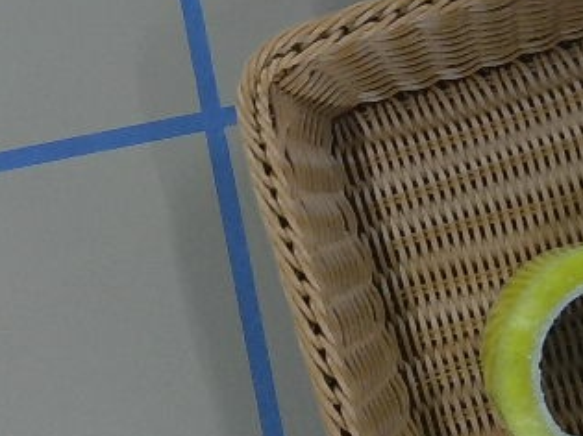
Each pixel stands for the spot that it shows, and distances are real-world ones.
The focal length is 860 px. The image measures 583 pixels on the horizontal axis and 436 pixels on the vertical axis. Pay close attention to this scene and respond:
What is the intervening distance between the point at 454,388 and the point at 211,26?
0.217m

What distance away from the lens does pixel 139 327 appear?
1.431 ft

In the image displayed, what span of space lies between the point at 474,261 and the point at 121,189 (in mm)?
180

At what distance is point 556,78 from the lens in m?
0.411

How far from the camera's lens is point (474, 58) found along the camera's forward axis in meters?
0.406

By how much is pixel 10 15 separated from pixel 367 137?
0.197 meters

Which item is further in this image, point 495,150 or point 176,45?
point 176,45

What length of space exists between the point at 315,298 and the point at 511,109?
13.9cm

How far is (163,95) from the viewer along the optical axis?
1.443 feet

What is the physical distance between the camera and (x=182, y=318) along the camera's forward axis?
434 mm

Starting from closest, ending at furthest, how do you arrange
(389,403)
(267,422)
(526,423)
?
1. (526,423)
2. (389,403)
3. (267,422)

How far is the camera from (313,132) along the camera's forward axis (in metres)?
0.407

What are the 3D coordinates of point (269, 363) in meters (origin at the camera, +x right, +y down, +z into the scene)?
(-0.011, 0.071, 0.430)

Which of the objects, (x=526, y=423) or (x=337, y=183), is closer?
(x=526, y=423)

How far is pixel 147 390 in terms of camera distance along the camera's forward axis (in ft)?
1.426

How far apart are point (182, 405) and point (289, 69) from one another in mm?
176

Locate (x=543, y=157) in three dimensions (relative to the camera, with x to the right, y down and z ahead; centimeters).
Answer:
(12.2, -2.9, 41.0)

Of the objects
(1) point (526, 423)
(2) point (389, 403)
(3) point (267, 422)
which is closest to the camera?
(1) point (526, 423)

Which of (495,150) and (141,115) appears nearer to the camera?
(495,150)

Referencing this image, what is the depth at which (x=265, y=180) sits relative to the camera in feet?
1.208

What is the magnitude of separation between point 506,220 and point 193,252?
155 mm

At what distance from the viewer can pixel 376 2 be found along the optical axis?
36.6 cm

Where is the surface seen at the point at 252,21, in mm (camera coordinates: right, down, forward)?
(-20, -101, 437)
